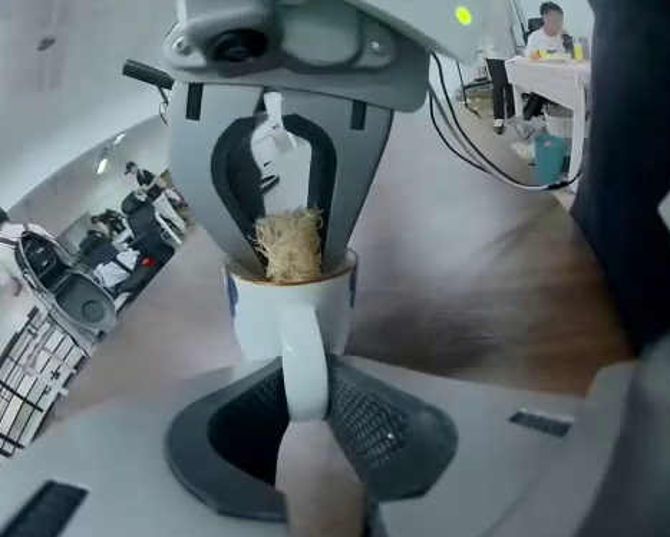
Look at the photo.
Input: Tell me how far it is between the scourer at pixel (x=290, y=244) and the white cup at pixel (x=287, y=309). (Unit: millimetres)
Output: 34 millimetres.
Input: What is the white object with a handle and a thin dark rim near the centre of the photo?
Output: It is a cup.
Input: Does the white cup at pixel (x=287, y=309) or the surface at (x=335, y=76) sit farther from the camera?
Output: The white cup at pixel (x=287, y=309).
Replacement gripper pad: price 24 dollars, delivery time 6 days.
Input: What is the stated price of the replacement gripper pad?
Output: 24 dollars
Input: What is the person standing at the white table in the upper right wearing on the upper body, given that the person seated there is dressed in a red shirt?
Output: The person seated at the table is wearing a white shirt, not a red one.
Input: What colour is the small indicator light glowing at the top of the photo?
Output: The indicator light is yellow-green.
